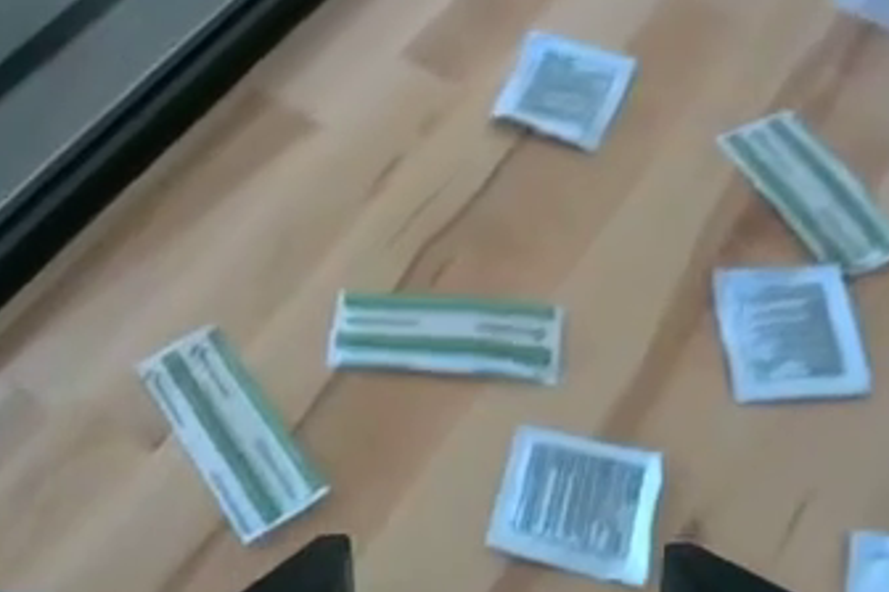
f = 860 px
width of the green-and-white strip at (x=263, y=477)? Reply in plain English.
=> From the image, the width of the green-and-white strip at (x=263, y=477) is estimated at 3.4cm.
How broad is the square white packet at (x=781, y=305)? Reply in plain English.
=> To grasp the square white packet at (x=781, y=305), the gripper must open about 5.3cm.
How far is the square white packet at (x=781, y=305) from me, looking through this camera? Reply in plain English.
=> The z-distance from the camera to the square white packet at (x=781, y=305) is 33.6cm.
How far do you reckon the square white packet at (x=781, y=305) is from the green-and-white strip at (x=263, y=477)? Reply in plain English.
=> The distance from the square white packet at (x=781, y=305) to the green-and-white strip at (x=263, y=477) is 21.1cm.
